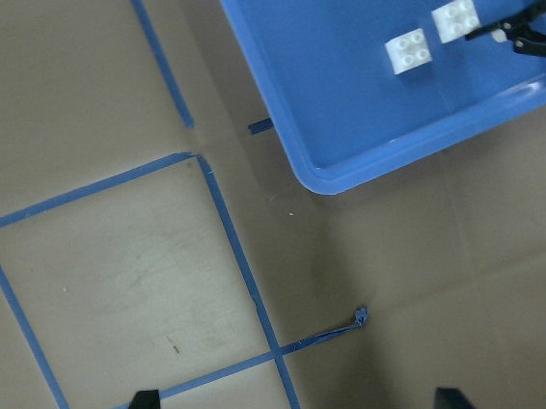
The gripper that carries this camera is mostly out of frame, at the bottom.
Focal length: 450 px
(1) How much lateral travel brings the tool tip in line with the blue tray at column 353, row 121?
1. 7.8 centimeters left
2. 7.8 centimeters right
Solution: 2. 7.8 centimeters right
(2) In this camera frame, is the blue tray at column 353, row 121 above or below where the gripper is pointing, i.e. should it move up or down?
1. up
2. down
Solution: 1. up
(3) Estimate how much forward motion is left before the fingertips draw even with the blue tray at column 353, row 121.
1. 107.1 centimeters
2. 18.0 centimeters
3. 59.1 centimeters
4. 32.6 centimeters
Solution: 4. 32.6 centimeters
